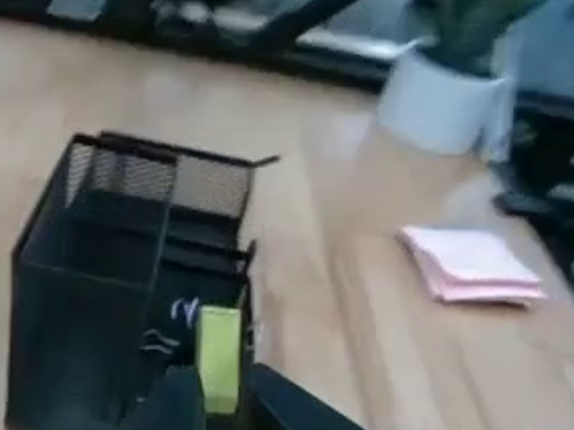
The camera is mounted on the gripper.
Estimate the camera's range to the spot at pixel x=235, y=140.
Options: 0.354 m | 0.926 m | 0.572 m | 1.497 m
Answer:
0.572 m
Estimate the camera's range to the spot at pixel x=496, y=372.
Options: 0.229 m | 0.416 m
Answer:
0.416 m
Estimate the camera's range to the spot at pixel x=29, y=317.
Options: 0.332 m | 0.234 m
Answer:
0.234 m
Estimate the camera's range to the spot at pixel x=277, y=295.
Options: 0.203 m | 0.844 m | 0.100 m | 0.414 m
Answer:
0.414 m
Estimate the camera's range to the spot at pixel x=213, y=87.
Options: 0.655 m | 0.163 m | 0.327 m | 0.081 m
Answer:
0.655 m
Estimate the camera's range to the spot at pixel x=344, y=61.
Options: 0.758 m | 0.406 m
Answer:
0.758 m
